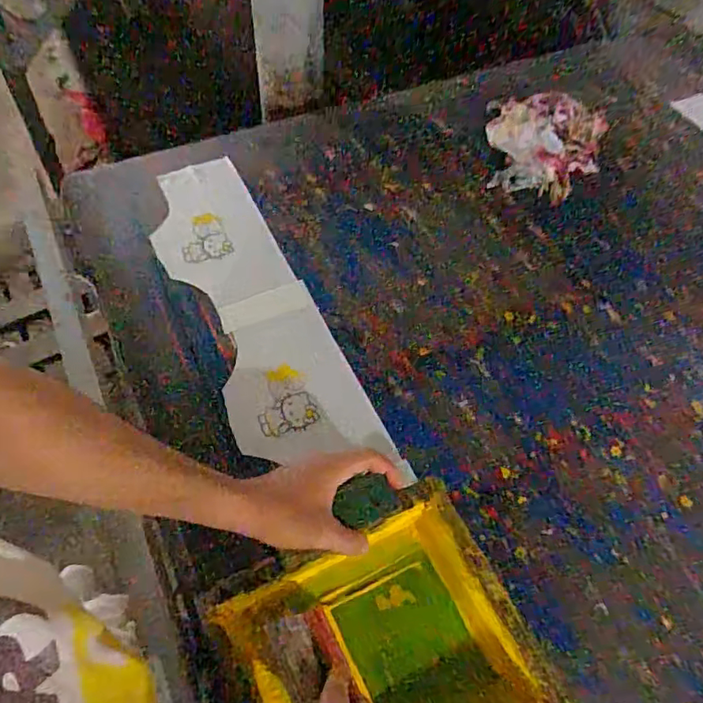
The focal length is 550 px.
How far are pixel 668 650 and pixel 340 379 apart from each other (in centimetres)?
42.5

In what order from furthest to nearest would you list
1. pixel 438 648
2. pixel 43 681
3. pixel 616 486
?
pixel 616 486, pixel 438 648, pixel 43 681

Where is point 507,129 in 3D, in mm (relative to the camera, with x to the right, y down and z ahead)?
(251, -358, 886)

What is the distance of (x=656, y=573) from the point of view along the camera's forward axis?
0.56 m

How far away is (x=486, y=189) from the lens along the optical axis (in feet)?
2.87

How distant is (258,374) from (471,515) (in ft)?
0.94

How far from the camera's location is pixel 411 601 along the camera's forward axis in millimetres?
531

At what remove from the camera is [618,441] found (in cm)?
64.7

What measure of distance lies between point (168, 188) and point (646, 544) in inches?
29.61

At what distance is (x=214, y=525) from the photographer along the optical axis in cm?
48.5

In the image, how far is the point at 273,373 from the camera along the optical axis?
656mm

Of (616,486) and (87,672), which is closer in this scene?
(87,672)

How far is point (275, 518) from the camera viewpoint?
49.6 centimetres

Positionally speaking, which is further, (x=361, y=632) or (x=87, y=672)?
(x=361, y=632)

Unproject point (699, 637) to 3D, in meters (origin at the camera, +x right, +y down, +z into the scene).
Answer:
(0.336, 0.276, 0.532)

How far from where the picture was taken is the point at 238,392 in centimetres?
63.6

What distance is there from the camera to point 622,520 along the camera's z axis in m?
0.59

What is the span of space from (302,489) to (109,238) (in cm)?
44.9

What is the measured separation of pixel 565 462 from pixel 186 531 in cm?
41.8

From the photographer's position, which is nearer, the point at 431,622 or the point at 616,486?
the point at 431,622

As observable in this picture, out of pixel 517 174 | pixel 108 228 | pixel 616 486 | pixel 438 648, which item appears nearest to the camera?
pixel 438 648

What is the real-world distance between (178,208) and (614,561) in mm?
695

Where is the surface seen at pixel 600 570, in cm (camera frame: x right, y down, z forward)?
(25.6, 22.5, 56.5)
